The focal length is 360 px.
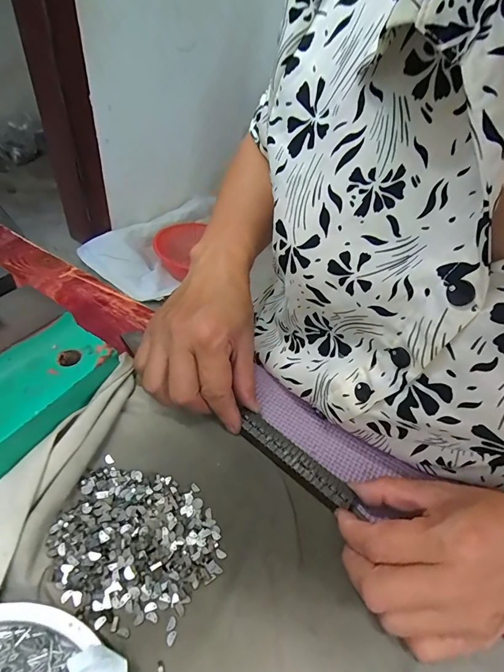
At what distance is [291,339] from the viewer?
12.44 inches

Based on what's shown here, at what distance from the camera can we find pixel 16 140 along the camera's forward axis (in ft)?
6.80

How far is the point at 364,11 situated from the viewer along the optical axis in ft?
0.62

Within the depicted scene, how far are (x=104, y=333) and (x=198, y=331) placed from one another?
15.0 centimetres

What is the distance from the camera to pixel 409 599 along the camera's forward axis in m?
0.18

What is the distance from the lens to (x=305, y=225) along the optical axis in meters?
0.23

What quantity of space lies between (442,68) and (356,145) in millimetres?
51

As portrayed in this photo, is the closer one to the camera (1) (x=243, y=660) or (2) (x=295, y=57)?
(1) (x=243, y=660)

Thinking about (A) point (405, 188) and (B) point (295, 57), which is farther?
(B) point (295, 57)

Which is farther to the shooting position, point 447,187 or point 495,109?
point 447,187

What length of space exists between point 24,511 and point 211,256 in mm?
205

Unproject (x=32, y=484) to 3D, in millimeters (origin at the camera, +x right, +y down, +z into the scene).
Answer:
(-128, 87, 210)

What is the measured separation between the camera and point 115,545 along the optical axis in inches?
7.99

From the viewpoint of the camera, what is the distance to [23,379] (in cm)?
22.9

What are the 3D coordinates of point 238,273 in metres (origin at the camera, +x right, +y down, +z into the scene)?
(-0.010, -0.049, 0.284)

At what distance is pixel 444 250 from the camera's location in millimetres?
176

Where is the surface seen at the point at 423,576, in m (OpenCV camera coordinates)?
(0.085, 0.119, 0.179)

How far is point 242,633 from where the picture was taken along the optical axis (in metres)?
0.19

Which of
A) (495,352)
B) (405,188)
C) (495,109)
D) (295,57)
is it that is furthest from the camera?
(295,57)

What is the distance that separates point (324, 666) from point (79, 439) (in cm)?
18.6

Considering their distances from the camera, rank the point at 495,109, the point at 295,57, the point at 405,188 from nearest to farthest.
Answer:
the point at 495,109 → the point at 405,188 → the point at 295,57

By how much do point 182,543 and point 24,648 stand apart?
8.4 centimetres

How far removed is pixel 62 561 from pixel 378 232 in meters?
0.25
